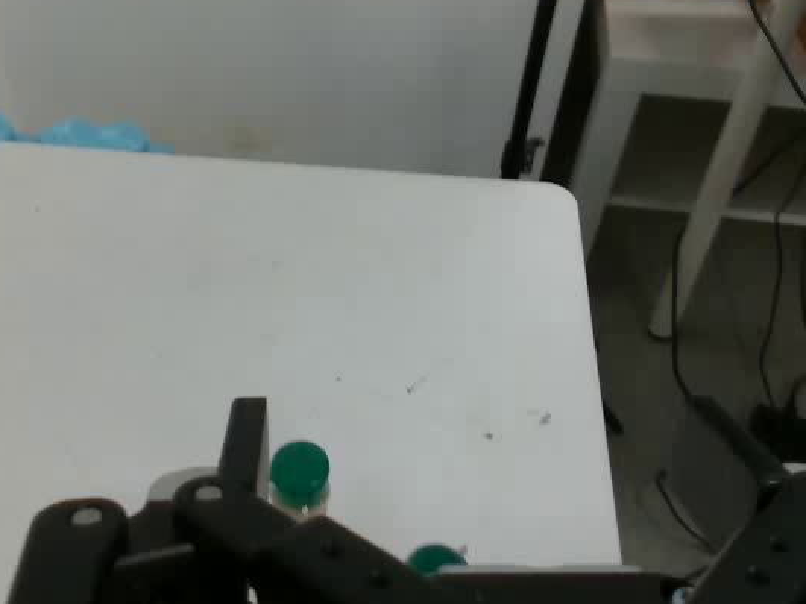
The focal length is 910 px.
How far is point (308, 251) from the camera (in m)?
0.819
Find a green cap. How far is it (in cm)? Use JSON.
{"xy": [301, 465], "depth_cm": 55.0}
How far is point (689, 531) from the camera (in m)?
1.242
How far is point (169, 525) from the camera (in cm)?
13.9
